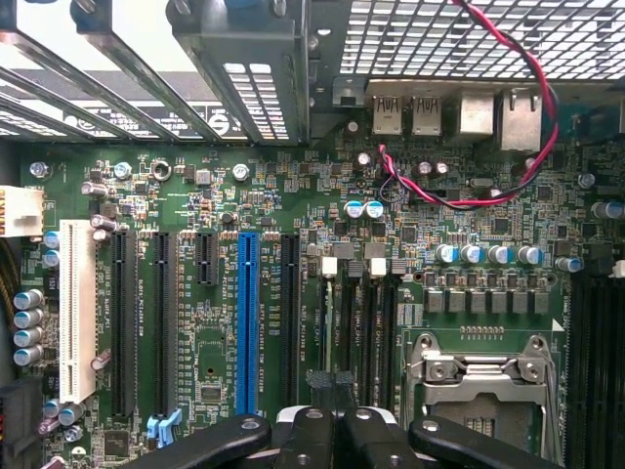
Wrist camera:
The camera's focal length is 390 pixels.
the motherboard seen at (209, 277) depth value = 18.3 cm
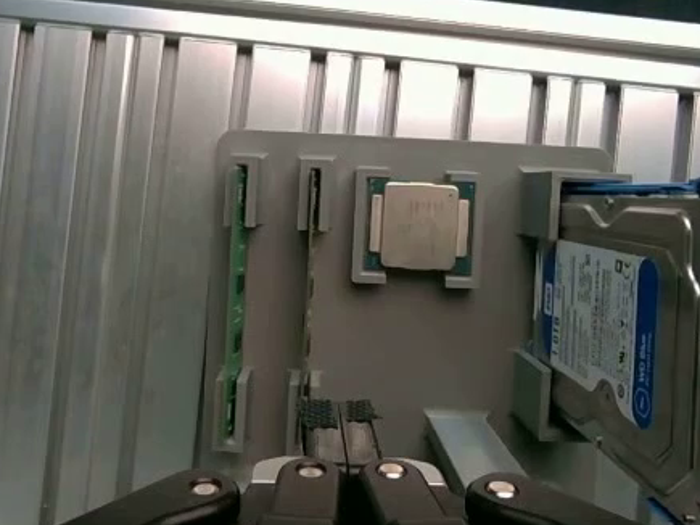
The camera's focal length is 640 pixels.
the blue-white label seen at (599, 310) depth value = 25.3 cm
